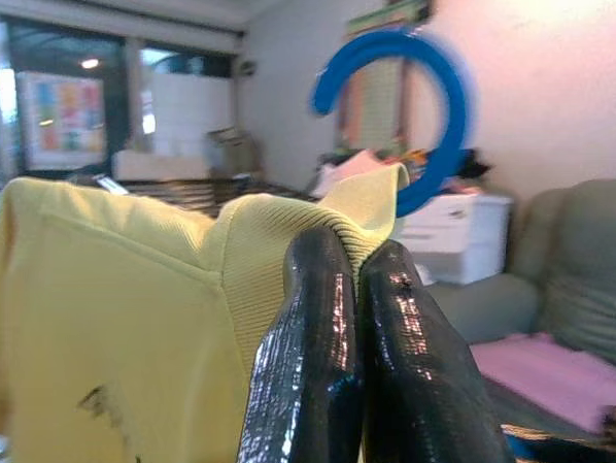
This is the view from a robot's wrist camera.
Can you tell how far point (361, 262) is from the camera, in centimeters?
8.7 cm
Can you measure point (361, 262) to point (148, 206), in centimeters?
11.3 cm
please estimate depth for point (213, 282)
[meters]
0.121 m
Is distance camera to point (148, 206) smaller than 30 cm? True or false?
True
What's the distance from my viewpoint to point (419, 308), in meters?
0.069 m
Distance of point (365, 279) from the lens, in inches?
3.1 in
